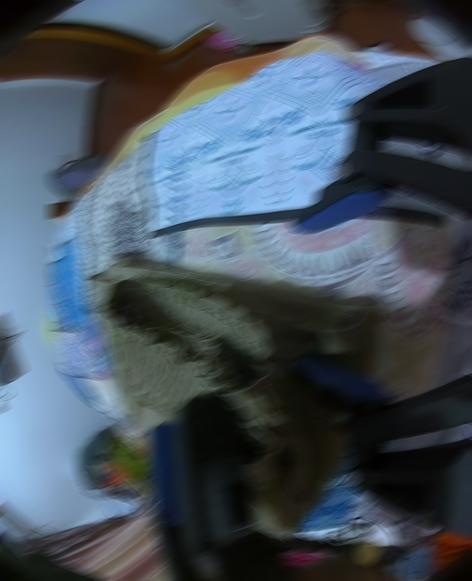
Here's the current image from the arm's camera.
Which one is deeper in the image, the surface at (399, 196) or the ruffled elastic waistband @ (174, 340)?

ruffled elastic waistband @ (174, 340)

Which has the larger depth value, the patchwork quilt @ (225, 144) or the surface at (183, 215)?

surface at (183, 215)

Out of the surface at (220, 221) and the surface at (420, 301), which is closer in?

surface at (420, 301)

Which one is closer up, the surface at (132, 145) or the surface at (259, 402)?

surface at (259, 402)

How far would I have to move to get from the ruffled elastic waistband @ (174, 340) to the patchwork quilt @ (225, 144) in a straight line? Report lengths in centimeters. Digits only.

14.9

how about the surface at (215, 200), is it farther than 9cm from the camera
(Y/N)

Y

